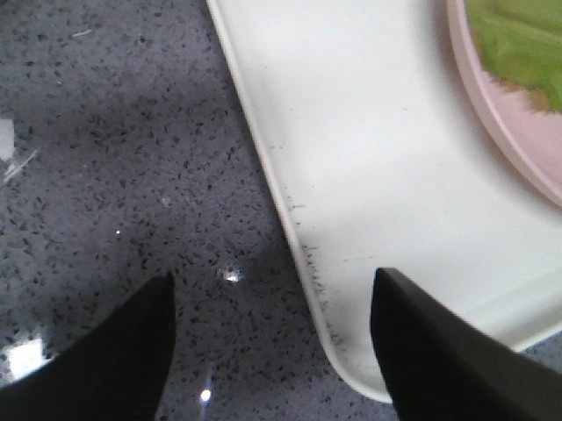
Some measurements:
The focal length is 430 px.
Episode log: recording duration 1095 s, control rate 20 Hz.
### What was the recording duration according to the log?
1095 s

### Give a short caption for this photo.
White tray on a dark speckled countertop

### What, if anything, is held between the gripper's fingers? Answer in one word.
Nothing

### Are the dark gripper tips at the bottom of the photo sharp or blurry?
Blurry

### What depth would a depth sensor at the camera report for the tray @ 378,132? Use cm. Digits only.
18

